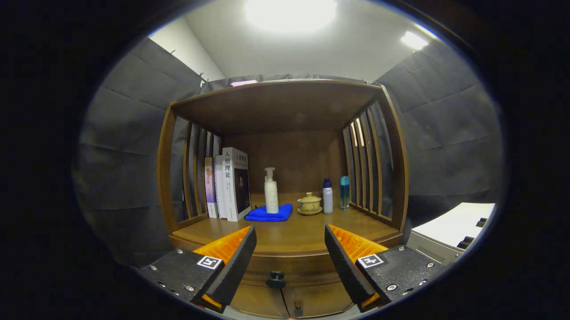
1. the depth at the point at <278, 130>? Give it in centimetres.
approximately 57.2 centimetres
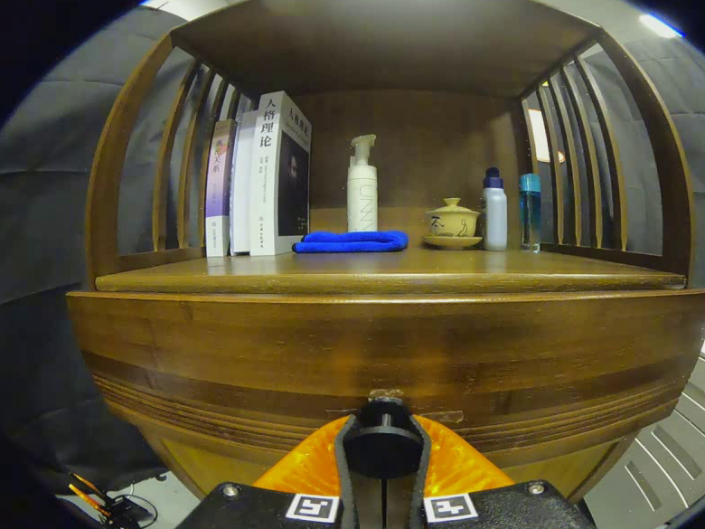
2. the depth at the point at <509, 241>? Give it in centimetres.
approximately 48.5 centimetres
